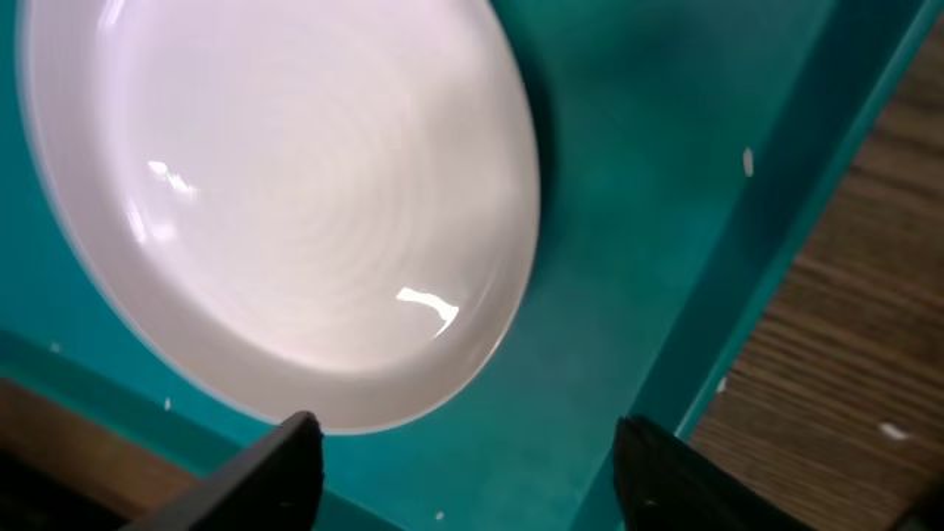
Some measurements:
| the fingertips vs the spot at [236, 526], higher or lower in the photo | higher |
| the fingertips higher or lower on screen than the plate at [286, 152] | lower |
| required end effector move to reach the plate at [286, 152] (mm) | left: 65 / up: 36 / forward: 98 |
